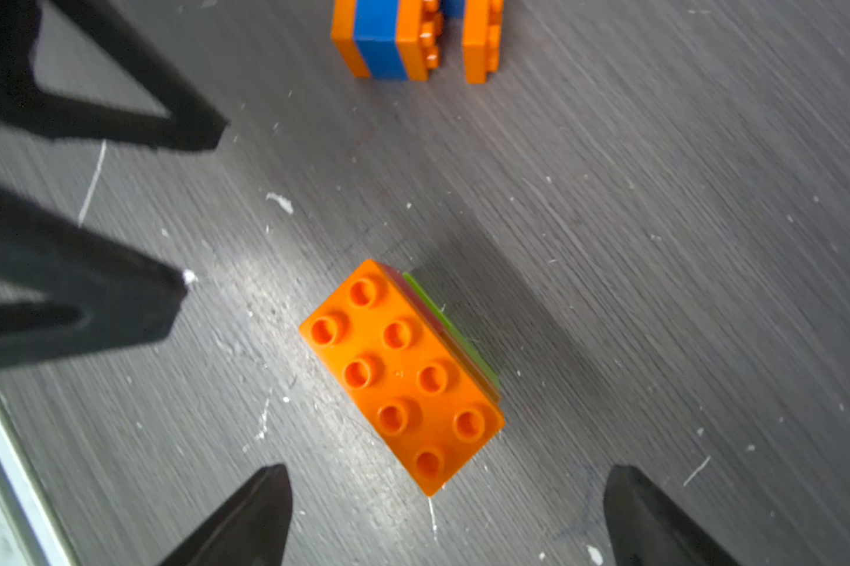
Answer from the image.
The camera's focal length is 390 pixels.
[request] In the wrist cam, what up/down offset separates the end effector's pointing axis from the orange brick at (415,385) in cm? Just the number. Use signs: + is down.
[reply] -1.2
[request] Camera view: the orange brick at (415,385) left or right of the gripper?
[reply] left
[request] Determine if the end effector, advanced 4 cm along its pointing direction, would still be short of the orange brick at (415,385).
[reply] No
